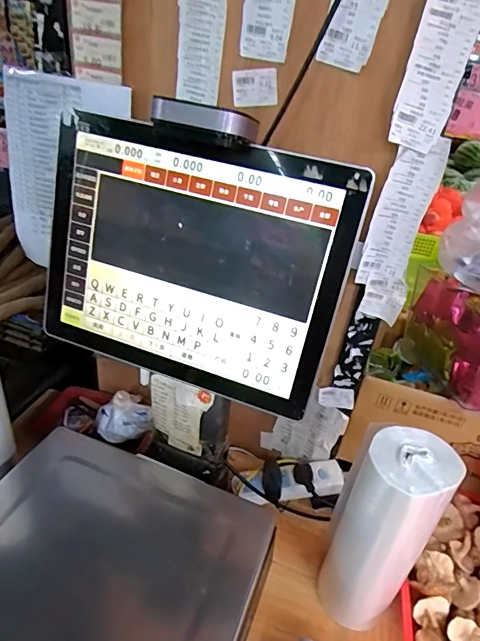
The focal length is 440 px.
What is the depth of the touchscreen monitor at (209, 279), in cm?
50.1
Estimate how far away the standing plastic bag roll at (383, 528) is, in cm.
58.1
